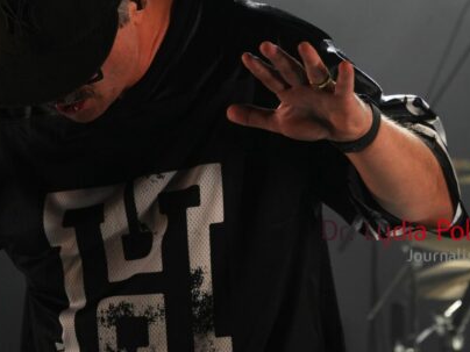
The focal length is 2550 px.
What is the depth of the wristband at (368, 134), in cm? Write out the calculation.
Endpoints: (378, 108), (342, 153)
Actual size ≈ 7.0 cm
Apparent size = √((378 − 342)² + (153 − 108)²) = 58 px
Distance = focal length × actual size ÷ apparent size = 2550 × 7.0 ÷ 58 = 307.8 cm
